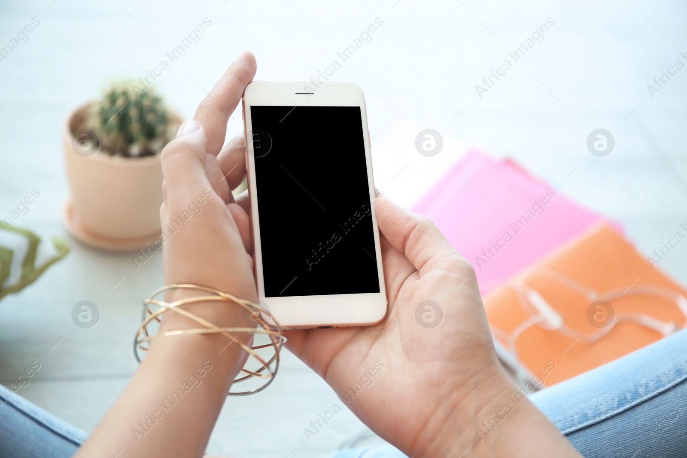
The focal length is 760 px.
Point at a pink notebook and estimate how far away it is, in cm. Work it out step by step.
Location: (501, 216)
Endpoints: (422, 198), (616, 226)
Apparent size = sqrt((616 - 422)**2 + (226 - 198)**2) = 196 px
Physical size ~ 16.9 cm
Distance from the camera = focal length * physical size / apparent size = 760 * 16.9 / 196 = 65.5 cm
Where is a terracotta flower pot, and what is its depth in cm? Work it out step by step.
Location: (110, 191)
Endpoints: (68, 116), (140, 247)
Apparent size = sqrt((140 - 68)**2 + (247 - 116)**2) = 149 px
Physical size ~ 11.0 cm
Distance from the camera = focal length * physical size / apparent size = 760 * 11.0 / 149 = 56.1 cm
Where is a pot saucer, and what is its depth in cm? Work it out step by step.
Location: (101, 240)
Endpoints: (62, 220), (144, 247)
Apparent size = sqrt((144 - 62)**2 + (247 - 220)**2) = 86 px
Physical size ~ 6.9 cm
Distance from the camera = focal length * physical size / apparent size = 760 * 6.9 / 86 = 61.0 cm
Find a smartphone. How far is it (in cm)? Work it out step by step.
Location: (312, 204)
Endpoints: (296, 83), (329, 326)
Apparent size = sqrt((329 - 296)**2 + (326 - 83)**2) = 245 px
Physical size ~ 13.9 cm
Distance from the camera = focal length * physical size / apparent size = 760 * 13.9 / 245 = 43.1 cm
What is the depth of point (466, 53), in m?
0.81
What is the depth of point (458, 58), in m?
0.81
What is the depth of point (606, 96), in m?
0.81
